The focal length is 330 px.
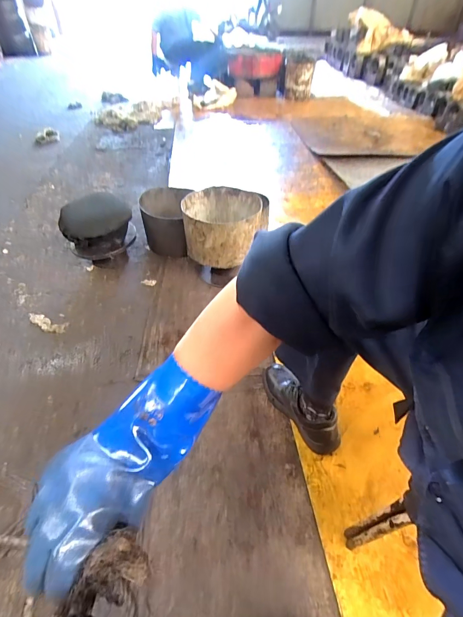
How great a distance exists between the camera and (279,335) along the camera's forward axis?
0.284m

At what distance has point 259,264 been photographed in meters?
0.279

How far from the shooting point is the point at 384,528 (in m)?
0.562

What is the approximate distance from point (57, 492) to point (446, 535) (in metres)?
0.381

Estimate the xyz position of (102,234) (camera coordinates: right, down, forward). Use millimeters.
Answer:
(-458, -262, 1183)

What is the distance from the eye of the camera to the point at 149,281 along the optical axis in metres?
1.259

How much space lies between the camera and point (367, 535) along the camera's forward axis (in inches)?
23.70

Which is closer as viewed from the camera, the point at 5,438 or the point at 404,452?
the point at 404,452

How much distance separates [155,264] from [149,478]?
1.084m

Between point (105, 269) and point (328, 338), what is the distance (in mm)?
1195

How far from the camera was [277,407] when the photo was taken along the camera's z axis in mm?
881

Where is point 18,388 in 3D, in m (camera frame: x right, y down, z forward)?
(-0.608, 0.228, 0.952)

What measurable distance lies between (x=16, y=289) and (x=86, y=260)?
26.7 cm

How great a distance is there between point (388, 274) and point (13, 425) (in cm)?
99.1

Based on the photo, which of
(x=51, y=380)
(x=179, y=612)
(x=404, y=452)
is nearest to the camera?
(x=404, y=452)

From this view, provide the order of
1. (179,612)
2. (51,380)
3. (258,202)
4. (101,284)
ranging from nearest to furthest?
(179,612), (51,380), (258,202), (101,284)

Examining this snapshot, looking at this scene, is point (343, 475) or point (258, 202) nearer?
point (343, 475)

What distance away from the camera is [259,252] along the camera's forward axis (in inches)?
11.37

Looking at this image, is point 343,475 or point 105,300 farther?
point 105,300

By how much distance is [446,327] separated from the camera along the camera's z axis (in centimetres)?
23.5

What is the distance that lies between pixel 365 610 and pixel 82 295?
116.9 cm

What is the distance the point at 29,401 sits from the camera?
0.919m

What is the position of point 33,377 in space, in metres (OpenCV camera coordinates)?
(-0.578, 0.201, 0.973)
